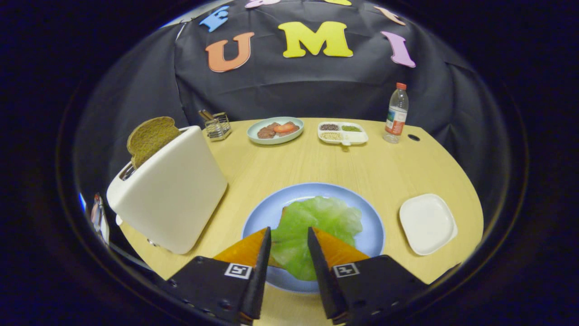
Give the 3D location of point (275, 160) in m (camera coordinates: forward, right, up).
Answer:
(0.385, -0.049, 0.015)

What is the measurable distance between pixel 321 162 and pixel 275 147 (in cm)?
16.0

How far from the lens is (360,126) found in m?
0.49

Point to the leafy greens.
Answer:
[325, 217]

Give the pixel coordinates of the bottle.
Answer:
(397,114)

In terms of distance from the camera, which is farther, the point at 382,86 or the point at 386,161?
the point at 382,86

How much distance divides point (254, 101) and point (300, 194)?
67.8 centimetres

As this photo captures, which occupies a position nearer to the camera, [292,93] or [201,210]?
[201,210]

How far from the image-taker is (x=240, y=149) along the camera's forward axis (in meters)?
0.45

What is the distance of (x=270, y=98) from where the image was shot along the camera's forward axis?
0.69 metres

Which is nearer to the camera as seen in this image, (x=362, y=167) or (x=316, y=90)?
(x=362, y=167)

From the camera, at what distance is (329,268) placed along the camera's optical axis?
0.07 metres

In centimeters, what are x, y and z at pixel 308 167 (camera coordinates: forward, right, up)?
(34.7, 3.6, -0.5)

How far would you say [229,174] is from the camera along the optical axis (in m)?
0.35

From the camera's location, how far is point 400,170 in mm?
303

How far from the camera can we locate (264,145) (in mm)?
462

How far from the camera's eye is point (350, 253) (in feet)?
0.27

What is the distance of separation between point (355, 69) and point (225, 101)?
2.425 ft

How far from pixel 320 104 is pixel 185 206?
2.409 ft
